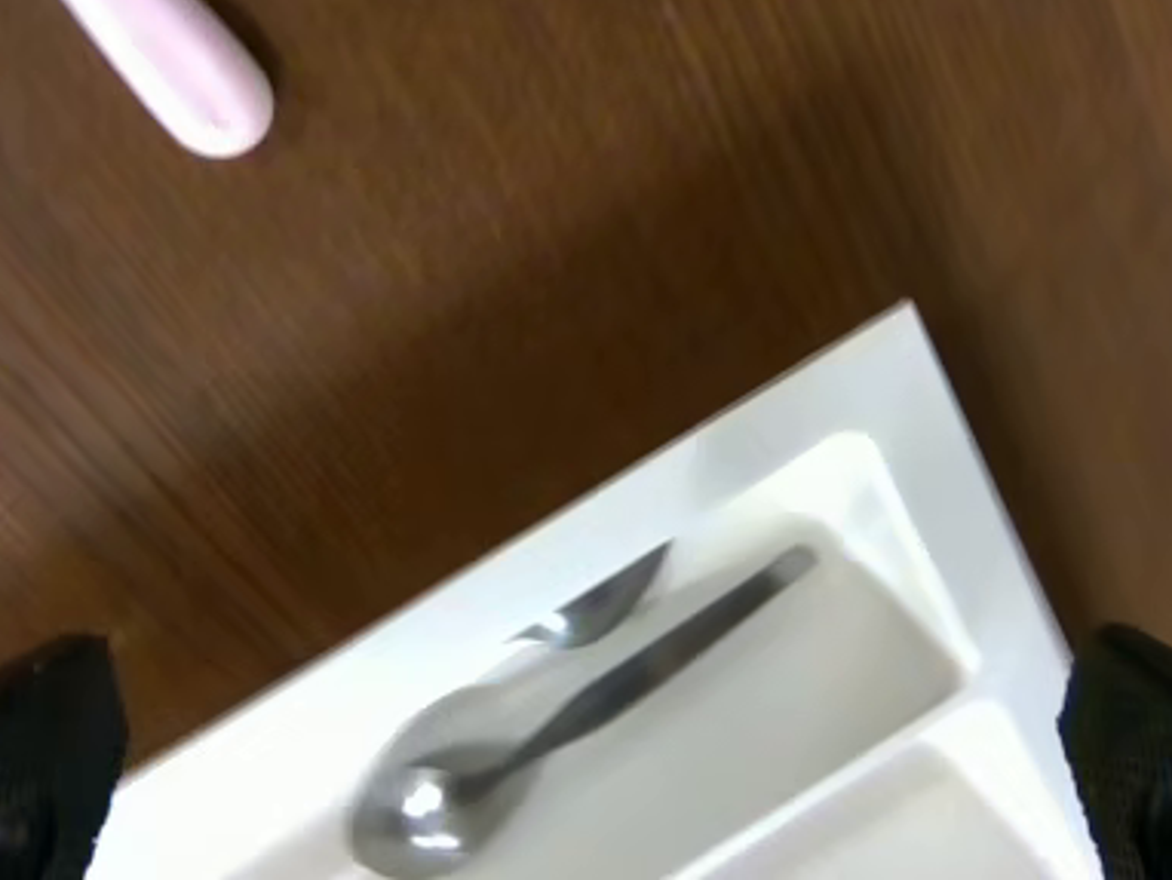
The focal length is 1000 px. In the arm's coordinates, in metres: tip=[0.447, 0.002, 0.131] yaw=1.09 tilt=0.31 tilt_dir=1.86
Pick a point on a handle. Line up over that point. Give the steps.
Handle: pixel (164, 41)
Going straight down, the gripper lands at: (458, 332)
Gap right in the image ≈ -0.058 m
Gap up in the image ≈ 0.063 m
Image right, in the arm's axes = (cos(yaw), sin(yaw)) = (cos(1.09), sin(1.09)) = (0.462, 0.887)
Image up, in the arm's axes = (-sin(yaw), cos(yaw)) = (-0.887, 0.462)
Move = gap right * image right + gap up * image up = -0.058 * (0.462, 0.887) + 0.063 * (-0.887, 0.462) = (-0.083, -0.022) m
Goal = tip + move = (0.447, 0.002) + (-0.083, -0.022) = (0.364, -0.020) m
Distance to move = sqrt((-0.083)^2 + (-0.022)^2) = 0.086 m
Lined up before moving (within 0.02 m)? 0.086 >= 0.02, so no
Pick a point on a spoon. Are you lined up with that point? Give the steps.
Spoon: pixel (431, 807)
Going straight down, the gripper lands at: (458, 332)
Gap right in the image ≈ -0.010 m
Gap up in the image ≈ -0.118 m
Image right, in the arm's axes = (cos(yaw), sin(yaw)) = (cos(1.09), sin(1.09)) = (0.462, 0.887)
Image up, in the arm's axes = (-sin(yaw), cos(yaw)) = (-0.887, 0.462)
Move = gap right * image right + gap up * image up = -0.010 * (0.462, 0.887) + (-0.118) * (-0.887, 0.462) = (0.100, -0.063) m
Goal = tip + move = (0.447, 0.002) + (0.100, -0.063) = (0.547, -0.061) m
Distance to move = sqrt(0.100^2 + (-0.063)^2) = 0.118 m
Lined up (within 0.02 m)? 0.118 >= 0.02, so no
